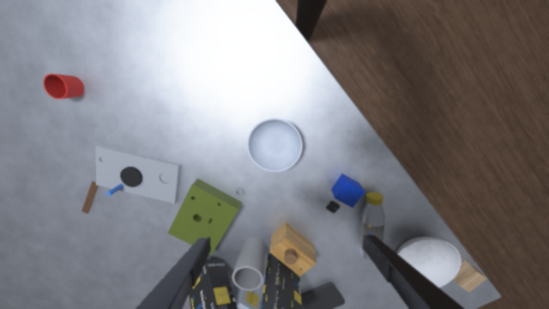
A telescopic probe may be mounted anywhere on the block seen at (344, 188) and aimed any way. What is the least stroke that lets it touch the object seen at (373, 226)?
19mm
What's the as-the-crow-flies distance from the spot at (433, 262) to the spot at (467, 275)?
65mm
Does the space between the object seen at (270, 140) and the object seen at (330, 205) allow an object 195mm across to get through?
nope
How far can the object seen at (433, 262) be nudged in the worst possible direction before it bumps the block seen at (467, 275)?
31mm
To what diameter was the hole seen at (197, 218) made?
19mm
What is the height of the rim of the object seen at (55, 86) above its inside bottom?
36mm
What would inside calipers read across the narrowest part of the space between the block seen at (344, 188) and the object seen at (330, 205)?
20mm
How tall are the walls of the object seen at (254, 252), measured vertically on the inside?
87mm
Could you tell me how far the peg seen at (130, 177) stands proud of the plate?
7mm
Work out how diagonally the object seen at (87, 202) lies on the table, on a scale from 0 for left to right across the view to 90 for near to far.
60°
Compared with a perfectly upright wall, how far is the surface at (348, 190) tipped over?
90°
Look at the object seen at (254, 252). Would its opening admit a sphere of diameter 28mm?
yep
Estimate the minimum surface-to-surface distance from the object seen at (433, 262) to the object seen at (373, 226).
25mm
